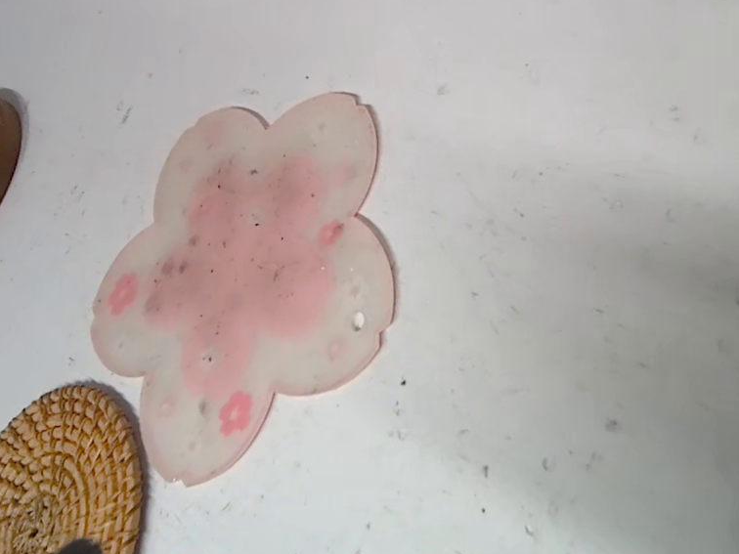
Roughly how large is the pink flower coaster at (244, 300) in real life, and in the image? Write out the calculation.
Actual span ≈ 14.3 cm
Edges: (219, 111), (257, 431)
Span in pixels = √((257 − 219)² + (431 − 111)²) = 322 px
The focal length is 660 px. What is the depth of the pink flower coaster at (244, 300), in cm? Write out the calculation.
Distance = focal length × actual span / span in pixels = 660 × 14.3 / 322 = 29.3 cm
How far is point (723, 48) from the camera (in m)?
0.219
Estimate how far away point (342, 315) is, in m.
0.244
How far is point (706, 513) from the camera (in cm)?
17.3
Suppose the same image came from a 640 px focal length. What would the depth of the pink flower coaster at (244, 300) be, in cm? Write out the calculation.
Distance = focal length × actual span / span in pixels = 640 × 14.3 / 322 = 28.4 cm
